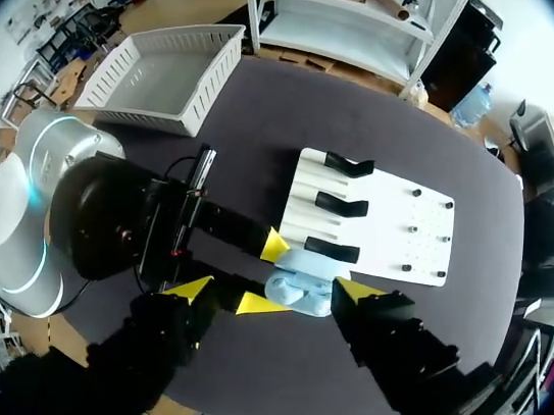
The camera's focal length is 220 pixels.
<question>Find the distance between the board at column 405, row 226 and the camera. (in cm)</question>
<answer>~29 cm</answer>
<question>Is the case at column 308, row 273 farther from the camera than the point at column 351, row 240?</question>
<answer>no</answer>
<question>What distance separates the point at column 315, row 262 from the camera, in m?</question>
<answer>~0.12 m</answer>
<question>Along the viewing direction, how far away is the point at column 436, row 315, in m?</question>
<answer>~0.26 m</answer>
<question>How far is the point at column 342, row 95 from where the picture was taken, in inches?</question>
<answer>~14 in</answer>
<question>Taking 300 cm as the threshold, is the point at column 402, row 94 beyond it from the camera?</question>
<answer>no</answer>
